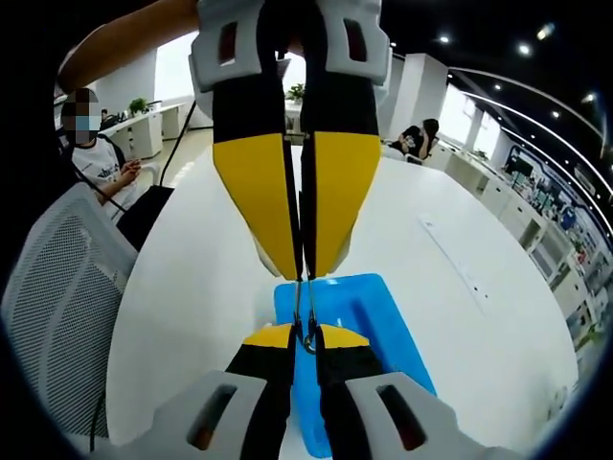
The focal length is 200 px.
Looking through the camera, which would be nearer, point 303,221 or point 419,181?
point 303,221

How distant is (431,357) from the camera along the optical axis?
0.191m

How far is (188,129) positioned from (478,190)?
5.636m

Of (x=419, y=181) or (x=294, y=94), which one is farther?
(x=294, y=94)

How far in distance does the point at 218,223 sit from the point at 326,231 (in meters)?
0.310

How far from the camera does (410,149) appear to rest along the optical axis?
189.7cm

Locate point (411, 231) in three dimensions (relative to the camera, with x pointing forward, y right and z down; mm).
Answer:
(396, 219, -8)

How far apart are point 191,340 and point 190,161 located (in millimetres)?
2819

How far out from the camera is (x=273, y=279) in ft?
0.855

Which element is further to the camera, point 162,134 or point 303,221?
point 162,134

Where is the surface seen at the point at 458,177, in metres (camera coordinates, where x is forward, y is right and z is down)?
(2.299, 2.189, -0.839)

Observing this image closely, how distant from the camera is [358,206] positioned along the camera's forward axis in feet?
0.202

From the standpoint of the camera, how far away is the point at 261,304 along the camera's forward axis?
0.229m

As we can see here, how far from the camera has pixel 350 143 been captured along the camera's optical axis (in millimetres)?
55

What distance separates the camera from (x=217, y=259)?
10.59 inches

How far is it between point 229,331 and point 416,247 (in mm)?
347

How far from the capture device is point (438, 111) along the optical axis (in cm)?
320.6
